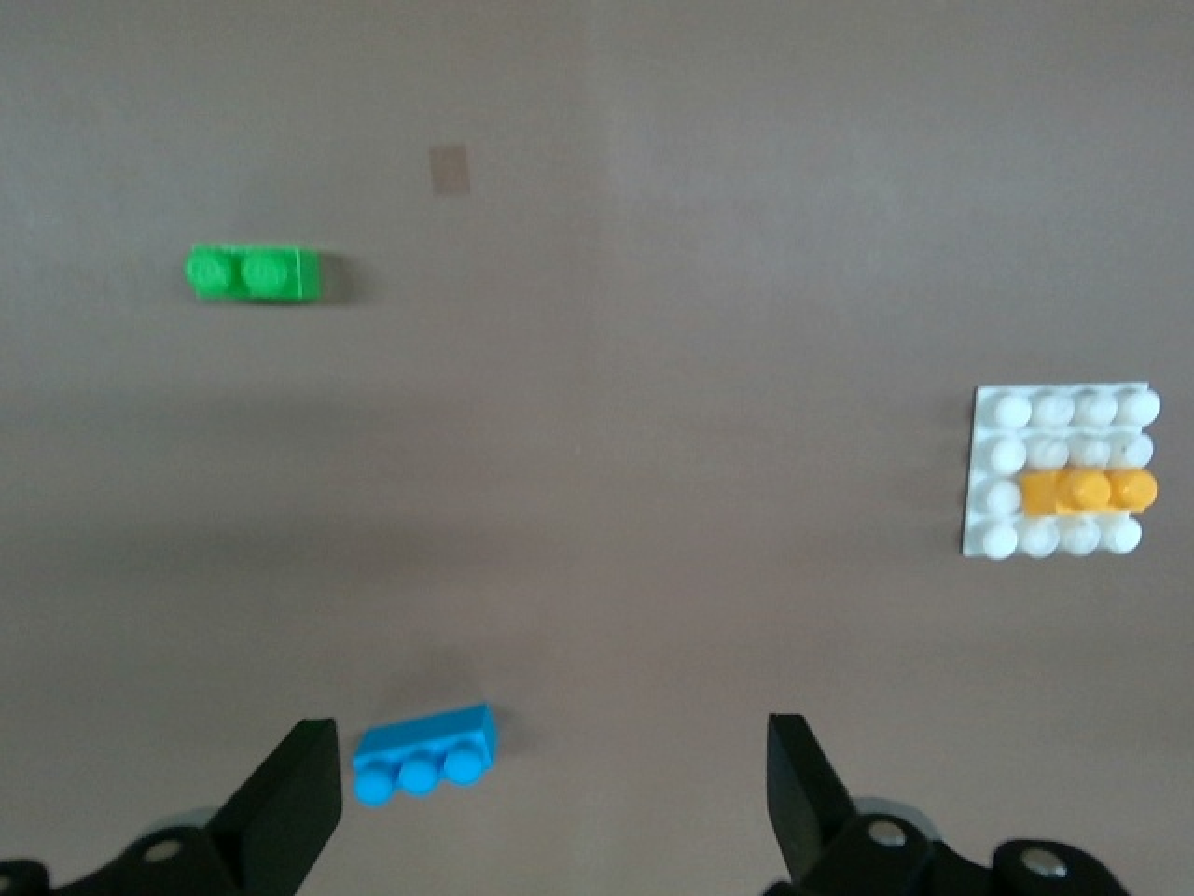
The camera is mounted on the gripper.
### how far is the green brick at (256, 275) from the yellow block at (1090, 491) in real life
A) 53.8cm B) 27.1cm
A)

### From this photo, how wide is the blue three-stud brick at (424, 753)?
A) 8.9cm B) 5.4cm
B)

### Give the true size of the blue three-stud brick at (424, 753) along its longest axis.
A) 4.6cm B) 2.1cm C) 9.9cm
C)

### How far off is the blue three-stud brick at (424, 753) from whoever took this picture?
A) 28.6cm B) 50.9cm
B)

